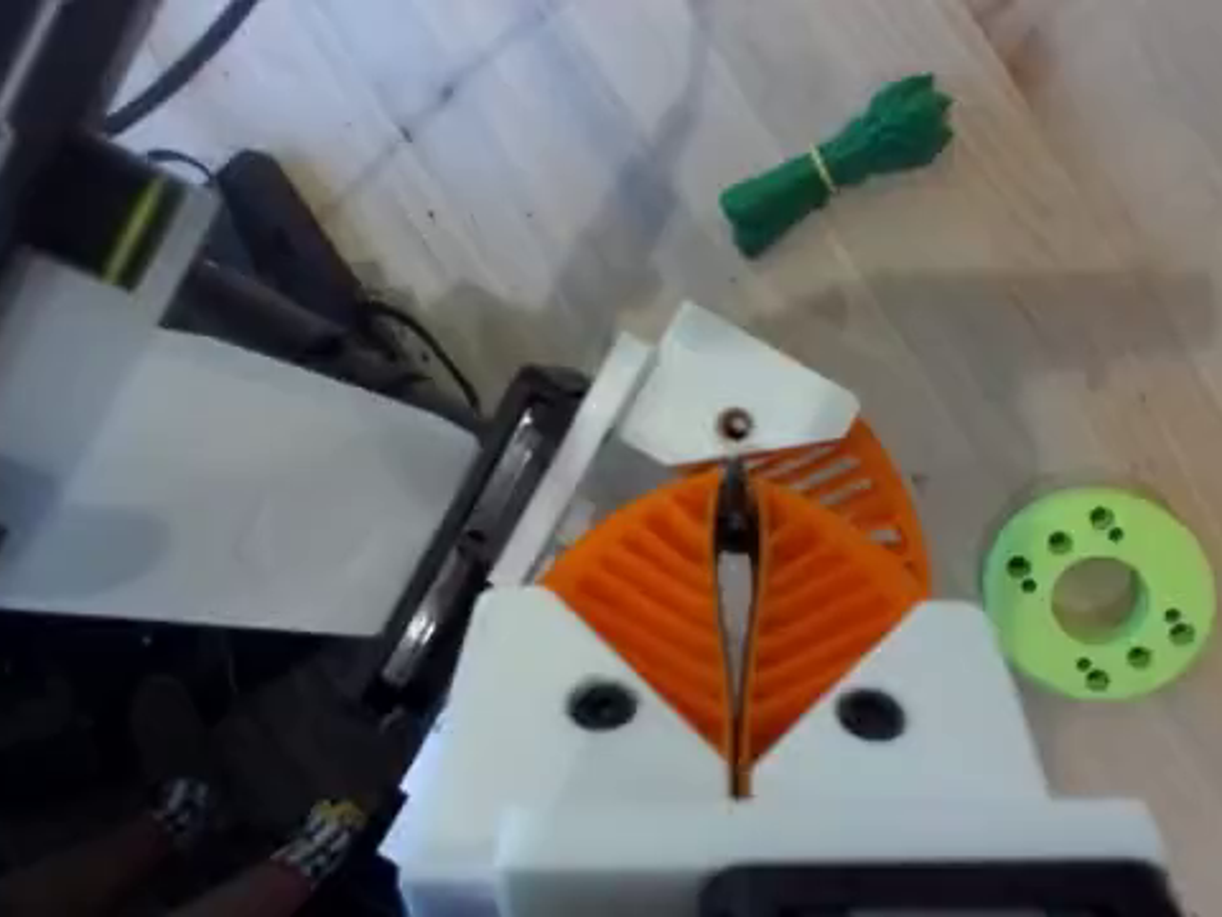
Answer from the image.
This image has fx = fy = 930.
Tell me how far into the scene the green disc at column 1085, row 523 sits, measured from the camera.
38 cm from the camera.

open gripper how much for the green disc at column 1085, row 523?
I'd put it at 9 cm.

